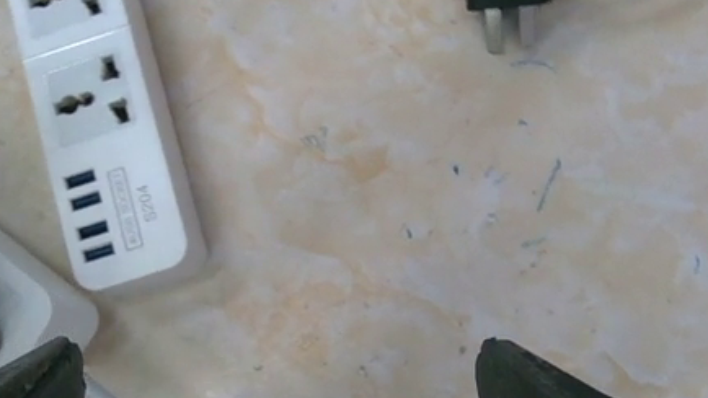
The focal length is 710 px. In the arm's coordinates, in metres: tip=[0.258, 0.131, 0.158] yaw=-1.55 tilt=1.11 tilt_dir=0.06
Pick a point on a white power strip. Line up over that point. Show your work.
White power strip: at (126, 211)
Where the gripper would land: (323, 390)
Gap right in the image ≈ -0.076 m
Gap up in the image ≈ 0.069 m
Image right, in the arm's axes = (cos(yaw), sin(yaw)) = (cos(-1.55), sin(-1.55)) = (0.021, -1.000)
Image up, in the arm's axes = (-sin(yaw), cos(yaw)) = (1.000, 0.021)
Move = gap right × image right + gap up × image up = -0.076 × (0.021, -1.000) + 0.069 × (1.000, 0.021) = (0.067, 0.077) m
New position = tip + move = (0.258, 0.131) + (0.067, 0.077) = (0.325, 0.208) m
Distance to move = √(0.067² + 0.077²) = 0.102 m
Lined up before the move (within 0.02 m)? 0.102 ≥ 0.02, so no
